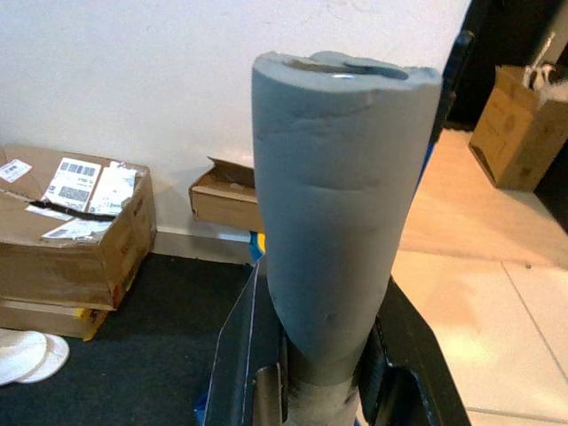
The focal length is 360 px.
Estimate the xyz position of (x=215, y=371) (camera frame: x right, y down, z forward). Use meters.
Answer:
(-0.012, 0.028, 0.062)

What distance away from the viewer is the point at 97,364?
81.3 cm

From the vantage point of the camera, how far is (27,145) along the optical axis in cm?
90.9

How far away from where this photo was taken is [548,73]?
144.7 cm

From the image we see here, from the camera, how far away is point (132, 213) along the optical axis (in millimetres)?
856

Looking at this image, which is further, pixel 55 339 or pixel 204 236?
pixel 204 236

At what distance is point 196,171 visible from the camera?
2.963 feet

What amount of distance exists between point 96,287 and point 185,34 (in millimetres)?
559

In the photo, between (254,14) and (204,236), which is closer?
(254,14)

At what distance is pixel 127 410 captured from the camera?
0.745m

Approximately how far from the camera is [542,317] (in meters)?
1.047

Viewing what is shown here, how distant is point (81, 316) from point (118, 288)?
0.097 metres

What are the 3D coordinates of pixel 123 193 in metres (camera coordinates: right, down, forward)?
(-0.383, -0.039, 0.866)

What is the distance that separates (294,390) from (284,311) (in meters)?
0.026

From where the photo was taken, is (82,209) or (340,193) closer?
(340,193)

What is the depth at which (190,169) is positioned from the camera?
90.1 centimetres

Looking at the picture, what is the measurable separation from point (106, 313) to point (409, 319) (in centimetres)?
99.2

